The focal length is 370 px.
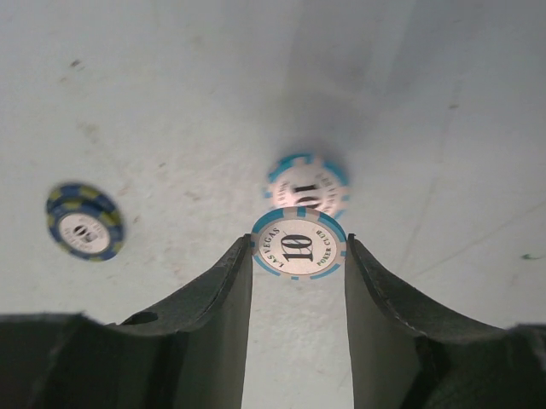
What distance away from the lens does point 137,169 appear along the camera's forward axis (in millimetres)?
190

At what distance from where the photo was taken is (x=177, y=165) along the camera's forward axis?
18.6 cm

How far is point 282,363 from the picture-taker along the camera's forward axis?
10.42 inches

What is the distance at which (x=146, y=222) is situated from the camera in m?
0.207

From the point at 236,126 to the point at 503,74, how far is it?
11.7 cm

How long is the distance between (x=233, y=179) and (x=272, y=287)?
0.251ft

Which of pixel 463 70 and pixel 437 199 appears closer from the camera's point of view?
pixel 463 70

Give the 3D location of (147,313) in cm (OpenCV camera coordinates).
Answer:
(-2.6, 2.3, 8.0)

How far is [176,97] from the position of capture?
0.168 metres

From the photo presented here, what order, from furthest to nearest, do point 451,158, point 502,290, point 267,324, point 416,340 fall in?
point 267,324 > point 502,290 > point 451,158 > point 416,340

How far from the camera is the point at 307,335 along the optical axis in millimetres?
245

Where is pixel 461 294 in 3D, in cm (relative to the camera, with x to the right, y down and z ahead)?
(11.3, 5.4, 21.2)

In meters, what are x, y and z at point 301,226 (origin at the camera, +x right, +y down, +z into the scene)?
(0.011, 0.008, 0.142)

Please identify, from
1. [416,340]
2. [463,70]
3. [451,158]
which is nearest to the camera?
[416,340]

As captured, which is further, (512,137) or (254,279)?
(254,279)

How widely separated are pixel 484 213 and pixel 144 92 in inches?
6.87

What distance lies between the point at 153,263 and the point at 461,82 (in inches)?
7.45

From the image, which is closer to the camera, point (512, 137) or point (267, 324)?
point (512, 137)

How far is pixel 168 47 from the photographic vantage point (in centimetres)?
15.6

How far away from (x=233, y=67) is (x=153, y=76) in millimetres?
36

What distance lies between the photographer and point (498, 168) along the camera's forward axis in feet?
0.547

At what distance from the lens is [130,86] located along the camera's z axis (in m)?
0.167

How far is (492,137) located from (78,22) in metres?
0.184
